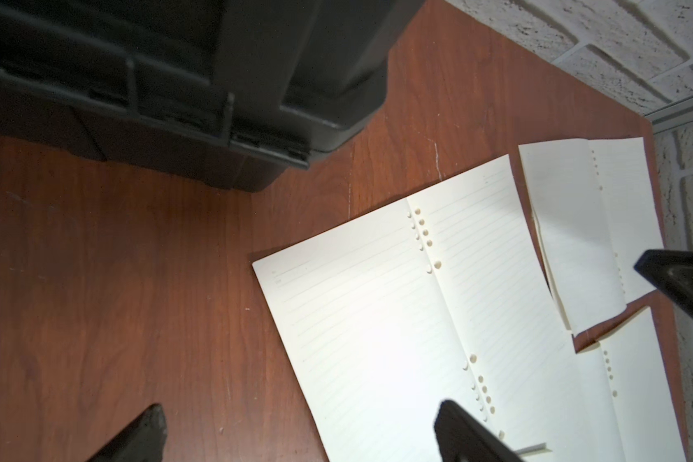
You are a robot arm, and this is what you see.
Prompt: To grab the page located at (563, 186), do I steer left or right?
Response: Right

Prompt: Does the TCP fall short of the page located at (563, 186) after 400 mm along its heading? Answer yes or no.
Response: No

